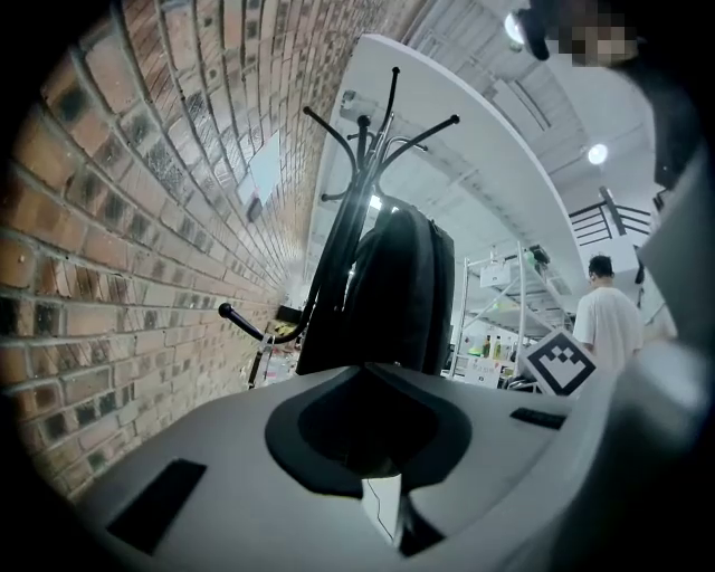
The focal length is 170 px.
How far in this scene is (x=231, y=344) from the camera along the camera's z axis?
0.863m

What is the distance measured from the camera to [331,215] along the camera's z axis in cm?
277.9

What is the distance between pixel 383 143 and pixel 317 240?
360.2cm

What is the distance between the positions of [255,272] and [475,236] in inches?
117.71

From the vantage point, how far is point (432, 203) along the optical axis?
2.078m

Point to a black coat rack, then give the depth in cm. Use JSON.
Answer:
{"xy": [377, 137], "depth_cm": 34.7}

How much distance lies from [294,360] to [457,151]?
3.140 m

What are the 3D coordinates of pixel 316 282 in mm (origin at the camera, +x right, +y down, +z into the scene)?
(-65, -5, 255)

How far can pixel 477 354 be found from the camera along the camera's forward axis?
124.6 cm

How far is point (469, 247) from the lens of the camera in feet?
8.778

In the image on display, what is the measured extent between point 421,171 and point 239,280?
6.703ft

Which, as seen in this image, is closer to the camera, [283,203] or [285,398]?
[285,398]

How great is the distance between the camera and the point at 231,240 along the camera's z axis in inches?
21.48

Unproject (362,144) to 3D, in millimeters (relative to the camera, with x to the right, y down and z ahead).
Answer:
(6, -231, 230)

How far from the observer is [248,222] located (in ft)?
2.069

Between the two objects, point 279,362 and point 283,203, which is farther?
point 279,362

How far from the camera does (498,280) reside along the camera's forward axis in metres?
1.241

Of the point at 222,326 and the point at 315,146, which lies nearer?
the point at 222,326

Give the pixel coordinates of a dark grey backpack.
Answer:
[397,292]
